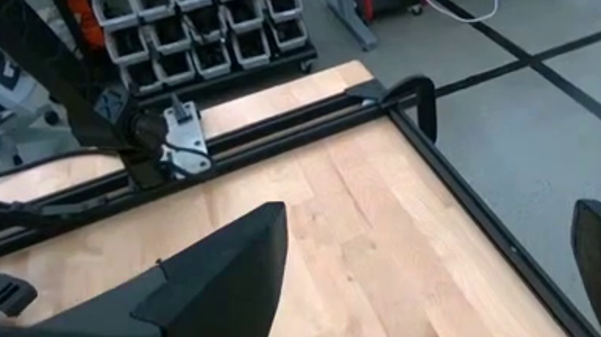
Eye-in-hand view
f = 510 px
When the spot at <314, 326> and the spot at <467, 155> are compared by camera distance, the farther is the spot at <467, 155>.
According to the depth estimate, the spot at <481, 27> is 8.4 ft from the camera.
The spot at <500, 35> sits 8.1 ft from the camera.
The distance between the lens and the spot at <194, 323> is 0.2 ft.
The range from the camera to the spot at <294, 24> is 7.9 ft.
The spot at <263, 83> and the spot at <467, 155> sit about 3.5 ft from each other.
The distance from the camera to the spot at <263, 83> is 8.1 ft.
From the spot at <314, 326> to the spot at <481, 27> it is 7.9 ft.
